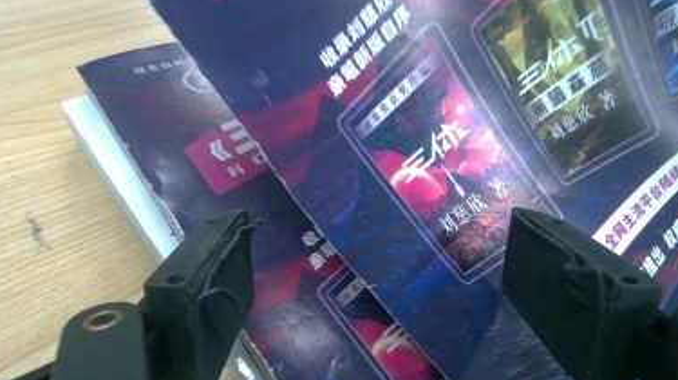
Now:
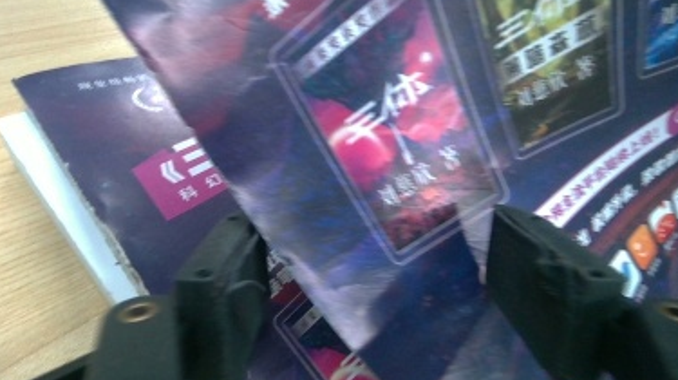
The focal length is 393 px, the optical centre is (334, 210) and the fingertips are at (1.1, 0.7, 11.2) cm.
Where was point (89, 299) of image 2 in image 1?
[146, 267]
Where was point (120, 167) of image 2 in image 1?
[173, 146]
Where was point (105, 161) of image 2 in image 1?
[160, 141]
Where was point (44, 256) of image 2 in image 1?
[105, 227]
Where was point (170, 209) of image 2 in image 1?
[220, 184]
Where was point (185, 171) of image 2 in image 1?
[232, 149]
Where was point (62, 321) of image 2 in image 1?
[122, 286]
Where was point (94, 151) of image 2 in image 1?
[150, 132]
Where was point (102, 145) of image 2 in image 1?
[156, 126]
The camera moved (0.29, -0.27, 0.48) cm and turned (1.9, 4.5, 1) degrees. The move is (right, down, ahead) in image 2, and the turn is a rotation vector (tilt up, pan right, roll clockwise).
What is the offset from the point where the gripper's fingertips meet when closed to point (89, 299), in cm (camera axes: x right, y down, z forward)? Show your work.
In image 1: (146, 267)
Lens distortion: small, but the point shifts too little to triangulate reliably
Depth ~ 12.5 cm
Right of the camera = (x - centre x) * depth / focal length = (89 - 334) * 12.5 / 393 = -7.8 cm
Down from the camera = (y - centre y) * depth / focal length = (299 - 210) * 12.5 / 393 = 2.8 cm
From the fingertips = (right, down, depth) - fingertips = (-7.8, 2.8, 12.5) - (1.1, 0.7, 11.2) = (-8.9, 2.1, 1.3) cm
Between the fingers? no
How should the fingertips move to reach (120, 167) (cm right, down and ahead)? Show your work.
In image 1: (173, 146)
Lens distortion: small
Without the rotation = (173, 146) rotated by (-1.9, -4.5, -1) degrees = (136, 160)
Shift in x = 136 - 120 = 16 px
Pixels from centre = 136 - 334 = -198 px
Depth = (focal length * move right - pixels from centre * move ahead) / shift = (393 * 0.29 - (-198) * 0.48) / 16 = (113.97 - (-95.04)) / 16 = 209.01 / 16 = 13.1 cm
Right of the camera = (x - centre x) * depth / focal length = (120 - 334) * 13.1 / 393 = -7.1 cm
Down from the camera = (y - centre y) * depth / focal length = (167 - 210) * 13.1 / 393 = -1.4 cm
From the fingertips = (right, down, depth) - fingertips = (-7.1, -1.4, 13.1) - (1.1, 0.7, 11.2) = (-8.2, -2.1, 1.9) cm
Between the fingers? no
